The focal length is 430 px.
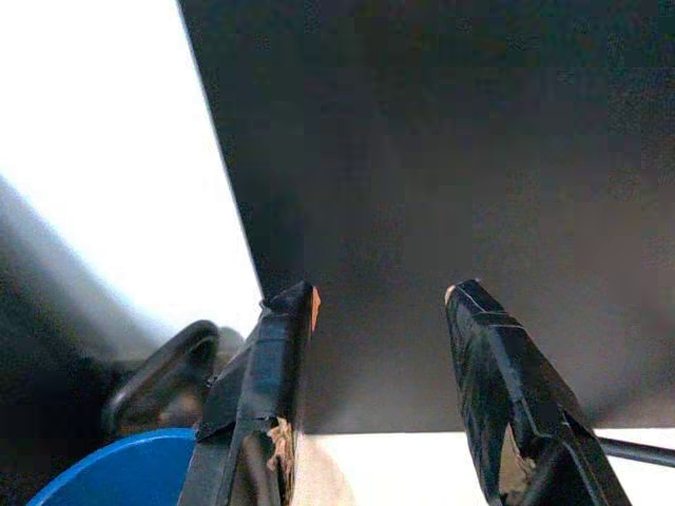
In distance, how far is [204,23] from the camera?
26.1 cm

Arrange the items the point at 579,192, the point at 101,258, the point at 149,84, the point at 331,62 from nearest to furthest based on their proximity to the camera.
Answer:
the point at 331,62
the point at 579,192
the point at 149,84
the point at 101,258

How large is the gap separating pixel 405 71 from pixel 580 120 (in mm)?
136

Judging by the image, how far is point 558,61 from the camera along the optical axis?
0.277m

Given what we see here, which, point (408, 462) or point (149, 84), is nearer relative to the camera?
point (149, 84)

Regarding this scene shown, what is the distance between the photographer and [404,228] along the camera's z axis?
383mm

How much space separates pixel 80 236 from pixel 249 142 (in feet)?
1.343

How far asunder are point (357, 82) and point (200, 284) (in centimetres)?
48.1

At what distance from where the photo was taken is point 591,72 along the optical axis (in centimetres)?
28.3

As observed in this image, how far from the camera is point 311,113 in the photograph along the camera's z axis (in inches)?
11.96

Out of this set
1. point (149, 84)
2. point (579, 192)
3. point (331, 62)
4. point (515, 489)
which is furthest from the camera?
point (149, 84)

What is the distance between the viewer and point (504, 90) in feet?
0.954

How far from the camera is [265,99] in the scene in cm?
29.7

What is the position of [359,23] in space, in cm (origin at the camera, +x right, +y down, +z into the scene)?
(1.3, -13.8, 26.1)

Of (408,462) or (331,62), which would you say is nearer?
(331,62)

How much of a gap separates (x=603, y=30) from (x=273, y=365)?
0.304 meters

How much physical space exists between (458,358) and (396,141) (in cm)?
25.0

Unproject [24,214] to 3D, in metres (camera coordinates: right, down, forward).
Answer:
(-0.416, -0.045, 0.567)

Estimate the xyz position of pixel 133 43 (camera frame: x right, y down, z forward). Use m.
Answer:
(-0.194, -0.195, 0.405)

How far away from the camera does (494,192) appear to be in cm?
35.3

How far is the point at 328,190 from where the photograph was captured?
13.93 inches

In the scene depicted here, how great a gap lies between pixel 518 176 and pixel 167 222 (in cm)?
44.3

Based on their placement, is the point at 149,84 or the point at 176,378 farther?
the point at 176,378
